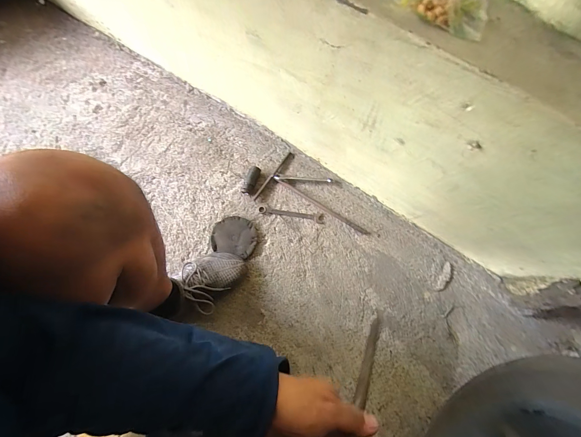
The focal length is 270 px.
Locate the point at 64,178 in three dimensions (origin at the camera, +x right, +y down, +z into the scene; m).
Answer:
(-0.184, -0.033, 0.222)

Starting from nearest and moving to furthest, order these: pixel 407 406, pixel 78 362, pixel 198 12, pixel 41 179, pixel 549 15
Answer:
pixel 41 179 → pixel 78 362 → pixel 549 15 → pixel 198 12 → pixel 407 406

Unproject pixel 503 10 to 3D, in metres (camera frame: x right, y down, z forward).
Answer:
(0.271, -0.264, 0.338)

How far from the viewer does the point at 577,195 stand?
372 mm

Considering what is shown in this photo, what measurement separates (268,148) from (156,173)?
32.3 cm

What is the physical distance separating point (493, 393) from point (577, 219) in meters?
0.317

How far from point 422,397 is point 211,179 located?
2.461ft

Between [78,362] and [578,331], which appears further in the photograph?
[578,331]

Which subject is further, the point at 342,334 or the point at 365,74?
the point at 342,334

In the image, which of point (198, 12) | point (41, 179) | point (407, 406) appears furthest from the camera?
point (407, 406)

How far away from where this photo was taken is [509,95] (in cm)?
31.9

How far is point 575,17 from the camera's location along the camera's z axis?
0.313 metres

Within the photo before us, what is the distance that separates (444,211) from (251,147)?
0.528 metres

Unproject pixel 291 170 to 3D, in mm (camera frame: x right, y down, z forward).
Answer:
(4, -137, 774)

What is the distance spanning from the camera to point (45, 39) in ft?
2.914

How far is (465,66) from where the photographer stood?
32.1cm

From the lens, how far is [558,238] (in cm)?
45.9

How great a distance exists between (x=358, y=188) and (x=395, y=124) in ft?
0.951

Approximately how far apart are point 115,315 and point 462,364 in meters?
0.728

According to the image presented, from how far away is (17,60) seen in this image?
0.870 meters

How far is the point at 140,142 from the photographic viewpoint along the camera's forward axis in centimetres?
79.6

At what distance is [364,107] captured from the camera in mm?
481
